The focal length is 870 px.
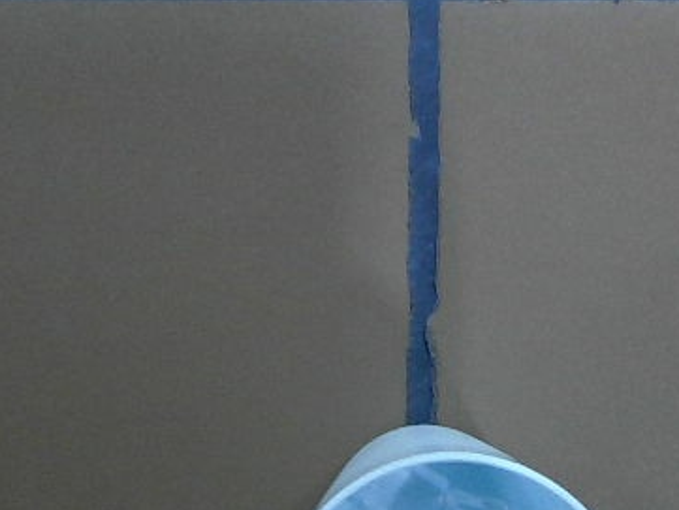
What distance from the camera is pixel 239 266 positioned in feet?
0.870

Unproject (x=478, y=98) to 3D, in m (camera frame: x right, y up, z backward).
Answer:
(0.042, 0.048, -0.262)

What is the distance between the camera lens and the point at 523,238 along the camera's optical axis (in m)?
0.262

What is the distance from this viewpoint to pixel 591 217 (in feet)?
0.858

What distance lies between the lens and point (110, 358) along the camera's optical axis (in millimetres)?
267

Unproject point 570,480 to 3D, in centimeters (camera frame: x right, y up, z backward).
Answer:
(7.0, -6.9, -26.3)

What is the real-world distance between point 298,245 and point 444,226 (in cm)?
4.5

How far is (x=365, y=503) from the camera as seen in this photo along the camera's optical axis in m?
0.253

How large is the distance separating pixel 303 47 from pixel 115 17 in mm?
58

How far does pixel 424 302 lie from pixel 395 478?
0.173ft

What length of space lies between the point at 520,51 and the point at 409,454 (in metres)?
0.132

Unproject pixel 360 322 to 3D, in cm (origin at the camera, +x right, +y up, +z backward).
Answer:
(0.6, -2.1, -26.4)

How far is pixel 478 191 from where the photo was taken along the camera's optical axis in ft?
0.862

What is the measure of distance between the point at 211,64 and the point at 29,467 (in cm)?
13.4

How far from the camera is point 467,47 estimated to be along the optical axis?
0.262 metres

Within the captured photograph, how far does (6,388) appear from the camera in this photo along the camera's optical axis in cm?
26.8

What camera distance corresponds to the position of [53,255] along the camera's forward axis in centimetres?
26.7

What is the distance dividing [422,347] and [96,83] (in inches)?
5.00
